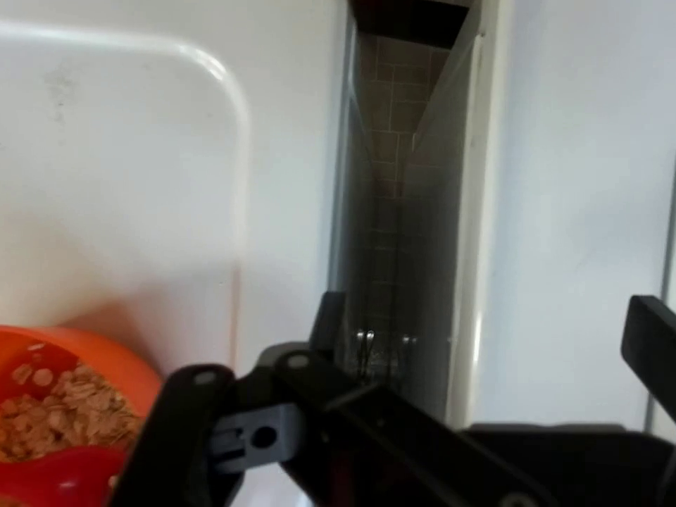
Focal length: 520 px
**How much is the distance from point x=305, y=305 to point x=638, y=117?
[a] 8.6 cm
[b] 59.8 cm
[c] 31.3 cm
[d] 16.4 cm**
d

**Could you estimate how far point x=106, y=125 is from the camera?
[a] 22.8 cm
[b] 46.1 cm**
a

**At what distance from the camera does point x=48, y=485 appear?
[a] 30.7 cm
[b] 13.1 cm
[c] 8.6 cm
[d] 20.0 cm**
d

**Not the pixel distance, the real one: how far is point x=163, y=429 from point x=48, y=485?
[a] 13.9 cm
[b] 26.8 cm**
a

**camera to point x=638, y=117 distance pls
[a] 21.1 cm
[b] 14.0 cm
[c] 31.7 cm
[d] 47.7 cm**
a

